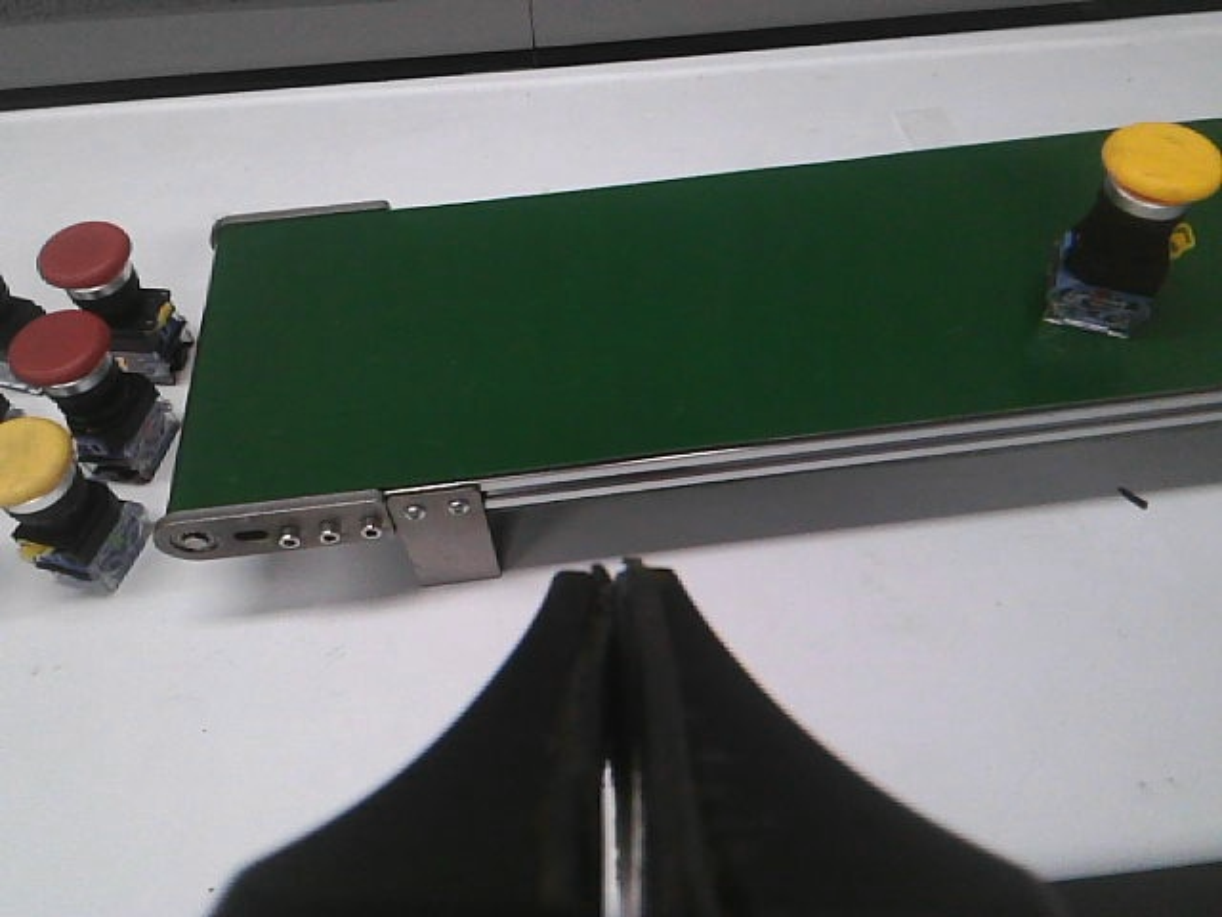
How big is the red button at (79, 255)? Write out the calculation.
Physical size ~ 3.7 cm
Edges: (39, 255), (128, 255)
Apparent size = 128 - 39 = 89 px
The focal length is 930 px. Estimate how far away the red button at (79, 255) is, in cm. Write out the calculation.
Distance = focal length * physical size / apparent size = 930 * 3.7 / 89 = 38.7 cm
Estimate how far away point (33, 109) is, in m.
0.59
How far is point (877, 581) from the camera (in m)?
0.38
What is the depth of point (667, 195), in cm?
42.2
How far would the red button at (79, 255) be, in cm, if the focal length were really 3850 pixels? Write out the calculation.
Distance = focal length * physical size / apparent size = 3850 * 3.7 / 89 = 160.1 cm
